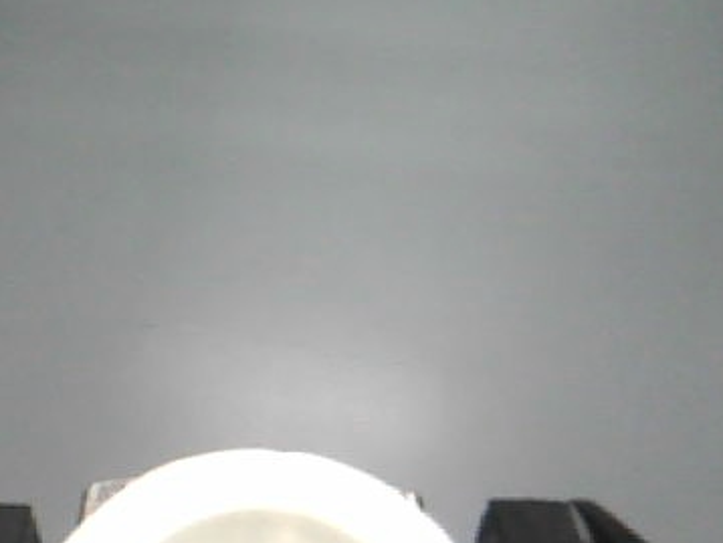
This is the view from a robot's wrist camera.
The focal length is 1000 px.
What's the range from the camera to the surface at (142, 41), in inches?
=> 74.5 in
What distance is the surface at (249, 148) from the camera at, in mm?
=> 1725 mm
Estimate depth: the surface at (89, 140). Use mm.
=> 1714 mm
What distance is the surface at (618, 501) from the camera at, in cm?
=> 132.3 cm
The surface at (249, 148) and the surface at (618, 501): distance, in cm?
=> 83.3 cm
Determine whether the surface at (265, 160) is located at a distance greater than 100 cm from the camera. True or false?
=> true
